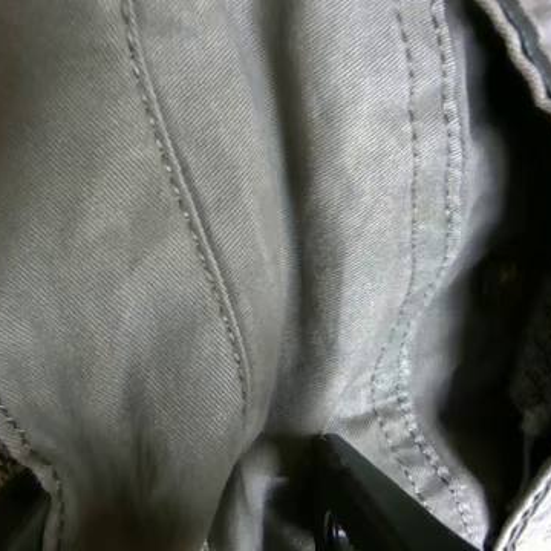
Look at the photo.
Prompt: Using the camera on my hand, how far up or down is the grey cloth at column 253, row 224 from where I point? Answer in cm.
Response: 4 centimeters up

